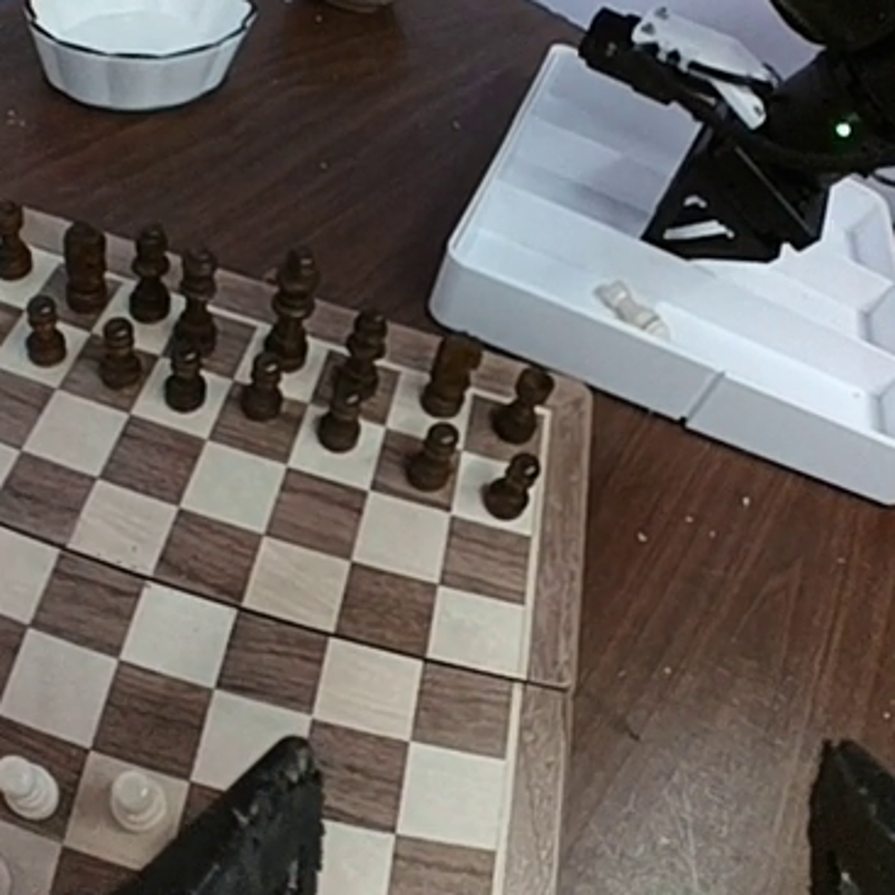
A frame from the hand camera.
[request] What is the current distance between the fingertips and the board at (206, 501)? Tell me briefly.
[reply] The board at (206, 501) sits 20.2 cm from the gripper's fingertips.
[request] left or right to line up w/ the white tray at (791, 359)? Use a full sentence.
[reply] Relative to my fingers, the white tray at (791, 359) is on my right.
[request] What side-to-side motion aligns the claw with the square wooden chessboard at (96, 579)? Use a full sentence.
[reply] The left-right offset of the square wooden chessboard at (96, 579) with respect to the end effector is 14.8 cm to the left.
[request] After a 60 cm push forward along its pointing axis, is the end effector still shy of the white tray at (791, 359)? True or false?
[reply] false
